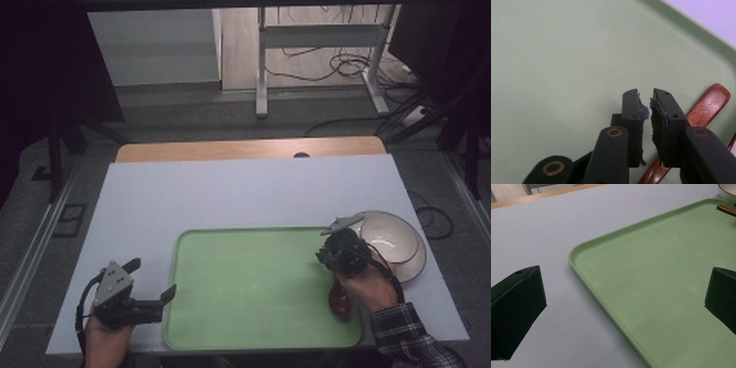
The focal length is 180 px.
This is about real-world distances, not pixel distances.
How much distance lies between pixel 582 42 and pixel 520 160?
9.6 centimetres

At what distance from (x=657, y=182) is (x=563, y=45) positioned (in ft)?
0.401

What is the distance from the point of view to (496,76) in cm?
14.4

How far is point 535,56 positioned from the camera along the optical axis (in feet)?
0.482

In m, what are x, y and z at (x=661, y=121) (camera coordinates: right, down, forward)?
(0.021, 0.013, 0.076)

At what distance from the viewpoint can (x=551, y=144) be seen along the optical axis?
4.96 inches

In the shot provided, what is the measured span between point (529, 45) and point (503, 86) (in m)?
0.038

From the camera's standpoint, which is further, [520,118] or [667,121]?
[520,118]

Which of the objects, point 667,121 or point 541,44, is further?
point 541,44

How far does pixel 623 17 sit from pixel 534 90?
93mm

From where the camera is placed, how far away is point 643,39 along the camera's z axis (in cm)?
14.6

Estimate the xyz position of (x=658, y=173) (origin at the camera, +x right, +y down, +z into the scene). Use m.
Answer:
(0.028, 0.051, 0.108)

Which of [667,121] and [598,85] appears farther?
[598,85]

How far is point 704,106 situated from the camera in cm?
12.1

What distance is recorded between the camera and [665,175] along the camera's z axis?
10.9 centimetres

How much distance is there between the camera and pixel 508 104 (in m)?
0.137

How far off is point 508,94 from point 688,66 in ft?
0.453

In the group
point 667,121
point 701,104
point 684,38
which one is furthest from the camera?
point 684,38

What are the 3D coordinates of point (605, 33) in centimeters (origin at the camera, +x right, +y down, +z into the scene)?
(-0.6, -4.8, 15.0)

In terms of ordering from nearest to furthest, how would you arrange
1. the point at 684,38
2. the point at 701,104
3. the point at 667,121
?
1. the point at 667,121
2. the point at 701,104
3. the point at 684,38

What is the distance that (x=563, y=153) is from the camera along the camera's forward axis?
0.124m

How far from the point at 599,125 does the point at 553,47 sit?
0.074 meters

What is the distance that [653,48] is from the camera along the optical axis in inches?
5.63
